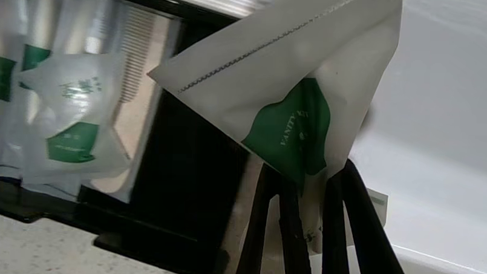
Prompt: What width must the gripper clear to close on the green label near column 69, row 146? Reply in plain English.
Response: The real width of the green label near column 69, row 146 is roughly 2.8 centimeters.

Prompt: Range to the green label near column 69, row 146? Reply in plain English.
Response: The green label near column 69, row 146 sits 24.8 centimeters from the camera.

